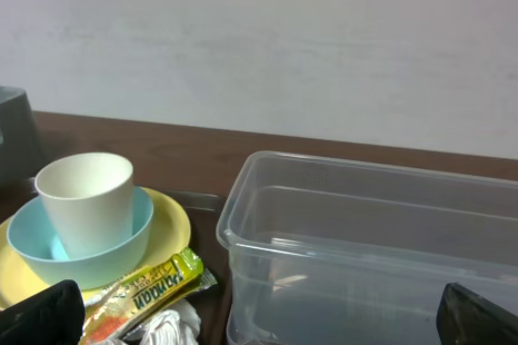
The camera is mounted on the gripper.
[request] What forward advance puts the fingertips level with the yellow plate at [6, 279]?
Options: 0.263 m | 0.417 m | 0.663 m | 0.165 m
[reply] 0.165 m
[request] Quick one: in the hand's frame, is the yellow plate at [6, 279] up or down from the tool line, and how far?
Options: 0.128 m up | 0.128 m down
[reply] 0.128 m down
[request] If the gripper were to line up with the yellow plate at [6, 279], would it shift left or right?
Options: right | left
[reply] left
